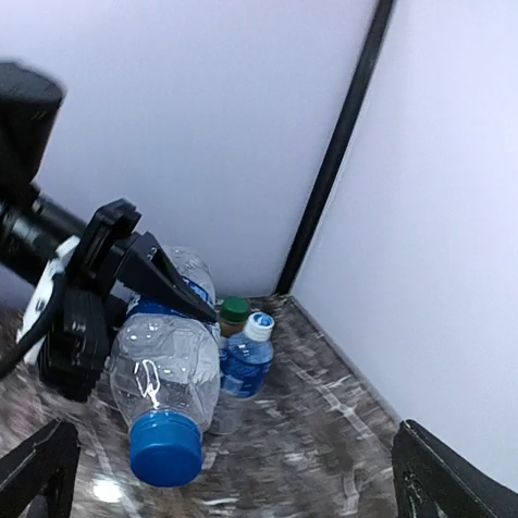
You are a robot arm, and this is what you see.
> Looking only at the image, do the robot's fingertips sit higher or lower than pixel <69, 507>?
Higher.
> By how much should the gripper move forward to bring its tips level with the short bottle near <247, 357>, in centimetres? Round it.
29 cm.
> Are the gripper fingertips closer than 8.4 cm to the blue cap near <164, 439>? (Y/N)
Y.
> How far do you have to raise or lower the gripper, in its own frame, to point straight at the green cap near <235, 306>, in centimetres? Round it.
20 cm down.
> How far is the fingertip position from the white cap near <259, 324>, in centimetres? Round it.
36 cm.
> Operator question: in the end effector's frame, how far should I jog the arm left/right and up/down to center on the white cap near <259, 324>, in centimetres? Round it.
3 cm right, 18 cm down.
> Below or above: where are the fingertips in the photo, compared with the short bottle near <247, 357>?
Below.
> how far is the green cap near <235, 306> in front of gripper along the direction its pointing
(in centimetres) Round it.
38 cm.
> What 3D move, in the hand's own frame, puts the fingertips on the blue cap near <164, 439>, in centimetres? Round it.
3 cm left, 3 cm down, 3 cm forward.
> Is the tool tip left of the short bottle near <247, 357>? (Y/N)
Y.
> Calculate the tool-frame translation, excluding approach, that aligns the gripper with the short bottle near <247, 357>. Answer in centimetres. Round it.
2 cm right, 22 cm down.
